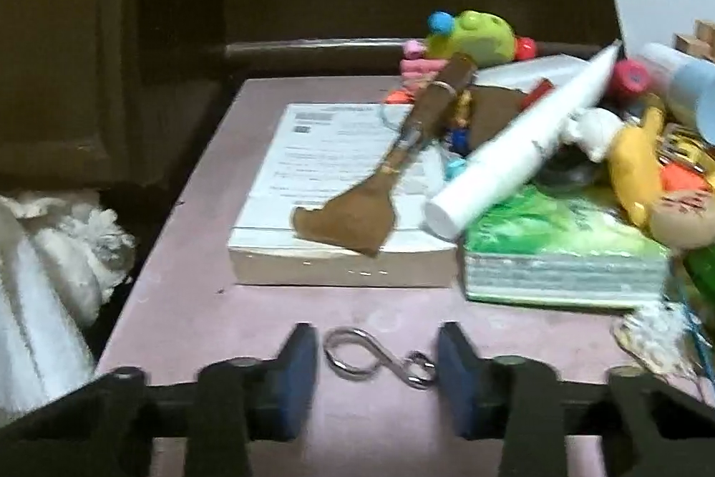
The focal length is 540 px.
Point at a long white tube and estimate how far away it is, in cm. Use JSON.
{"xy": [506, 162], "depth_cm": 19.2}
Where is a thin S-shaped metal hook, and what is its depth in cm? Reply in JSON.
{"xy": [414, 369], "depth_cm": 16.2}
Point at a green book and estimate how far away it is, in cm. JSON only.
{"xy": [569, 250], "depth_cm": 17.1}
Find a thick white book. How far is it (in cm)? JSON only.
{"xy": [327, 147], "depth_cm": 25.7}
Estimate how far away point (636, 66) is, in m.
0.23
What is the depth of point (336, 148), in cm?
25.3
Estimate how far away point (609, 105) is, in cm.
23.8
